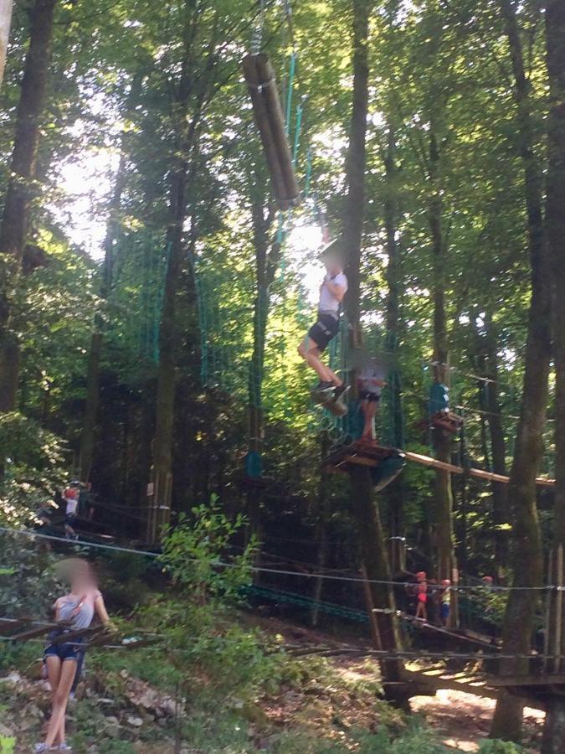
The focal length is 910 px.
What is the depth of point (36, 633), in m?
6.934
